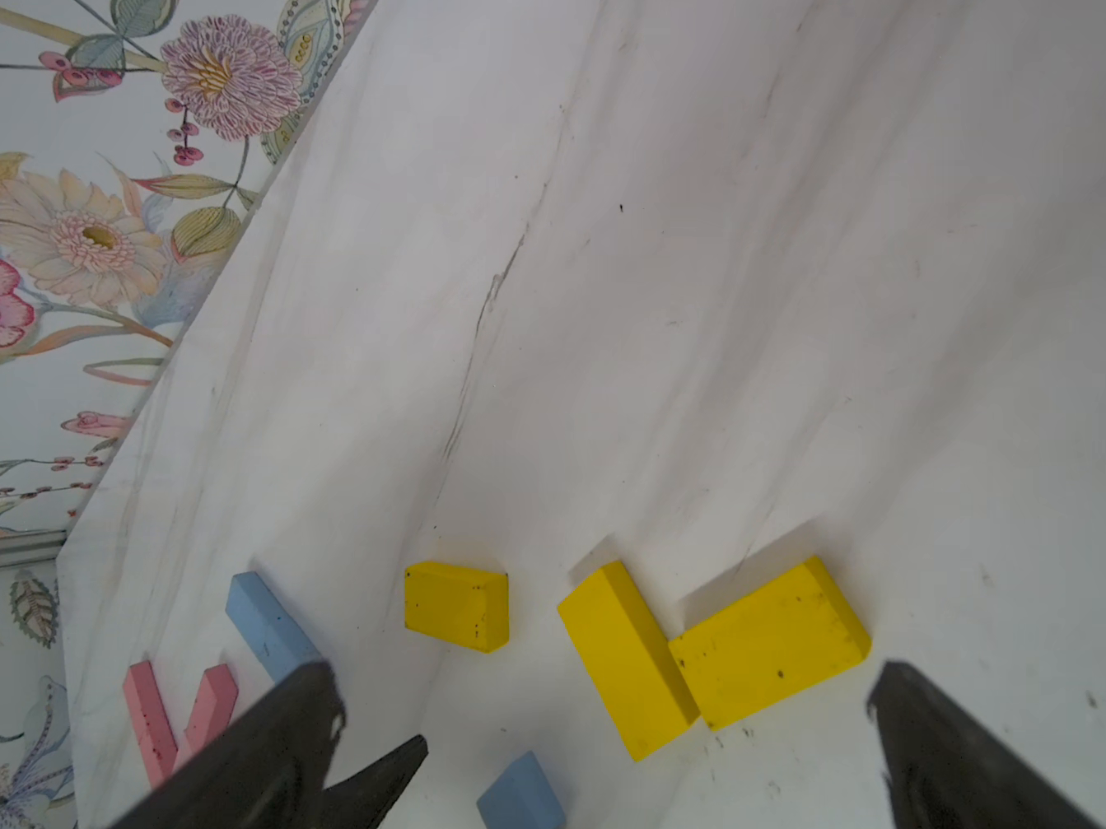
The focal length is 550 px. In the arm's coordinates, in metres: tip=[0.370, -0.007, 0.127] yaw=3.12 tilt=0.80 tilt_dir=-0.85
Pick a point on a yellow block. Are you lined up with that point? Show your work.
Yellow block: pixel (785, 638)
Going straight down, the gripper lands at: (784, 582)
Error right in the picture ≈ -0.001 m
Error up in the picture ≈ -0.017 m
Picture right, in the arm's axes = (cos(yaw), sin(yaw)) = (cos(3.12), sin(3.12)) = (-1.000, 0.022)
Picture up, in the arm's axes = (-sin(yaw), cos(yaw)) = (-0.022, -1.000)
Move = error right × picture right + error up × picture up = -0.001 × (-1.000, 0.022) + (-0.017) × (-0.022, -1.000) = (0.001, 0.017) m
Goal = tip + move = (0.370, -0.007) + (0.001, 0.017) = (0.371, 0.010) m
Distance to move = √(0.001² + 0.017²) = 0.017 m
Lined up (within 0.02 m)? 0.017 < 0.02, so yes
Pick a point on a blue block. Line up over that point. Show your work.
Blue block: pixel (521, 812)
Going straight down, the gripper lands at: (784, 582)
Error right in the picture ≈ -0.118 m
Error up in the picture ≈ -0.109 m
Picture right, in the arm's axes = (cos(yaw), sin(yaw)) = (cos(3.12), sin(3.12)) = (-1.000, 0.022)
Picture up, in the arm's axes = (-sin(yaw), cos(yaw)) = (-0.022, -1.000)
Move = error right × picture right + error up × picture up = -0.118 × (-1.000, 0.022) + (-0.109) × (-0.022, -1.000) = (0.120, 0.106) m
Goal = tip + move = (0.370, -0.007) + (0.120, 0.106) = (0.490, 0.099) m
Distance to move = √(0.120² + 0.106²) = 0.160 m
Lined up before moving (within 0.02 m)? 0.160 ≥ 0.02, so no
